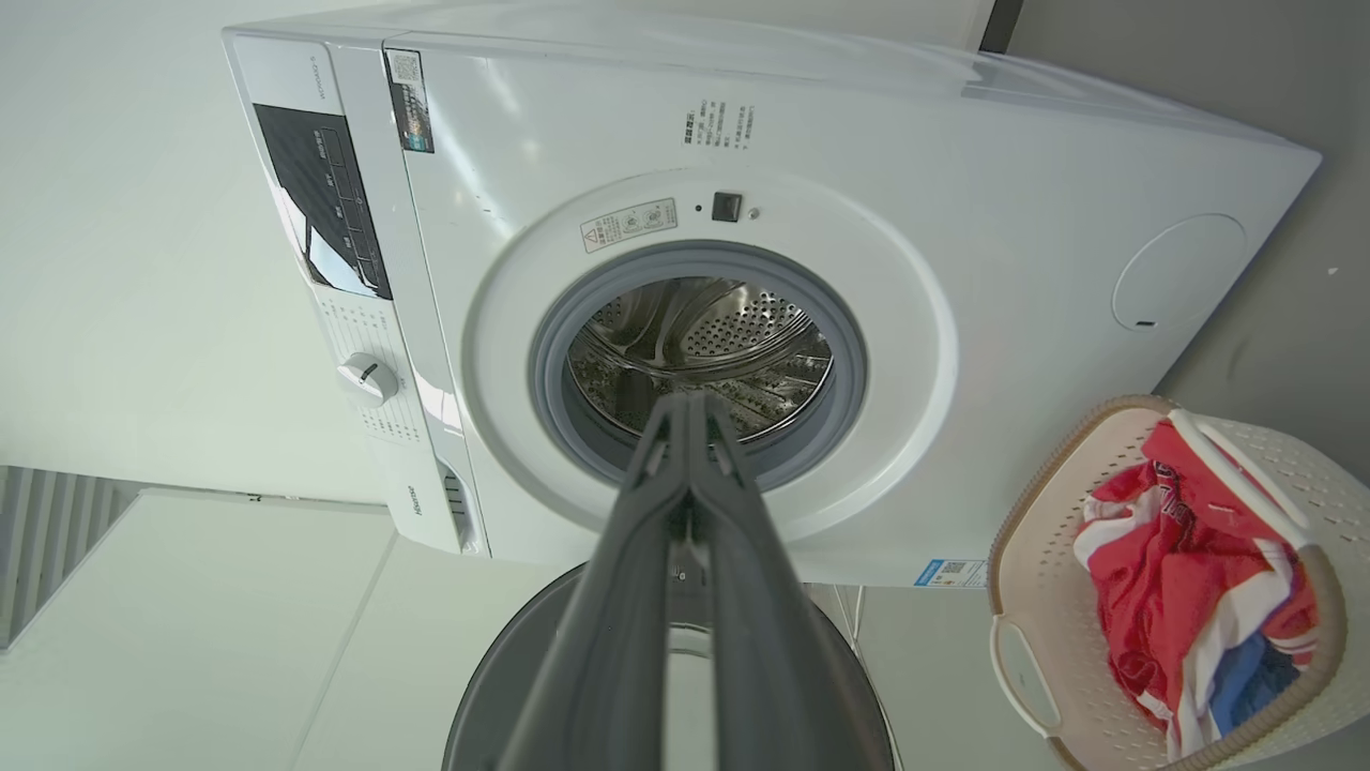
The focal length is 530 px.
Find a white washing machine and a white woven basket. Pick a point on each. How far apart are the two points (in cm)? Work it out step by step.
White washing machine: at (911, 242), depth ≈ 42.0 cm
White woven basket: at (1100, 737), depth ≈ 44.8 cm
Offset in the image plane ≈ 46.9 cm
Depth offset = 44.8 − 42.0 = 2.8 cm
Total distance = √(offset in the image plane² + depth offset²) = √(46.9² + 2.8²) = 47.0 cm
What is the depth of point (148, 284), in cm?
111.4
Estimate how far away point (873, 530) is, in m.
0.656
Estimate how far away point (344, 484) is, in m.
1.497
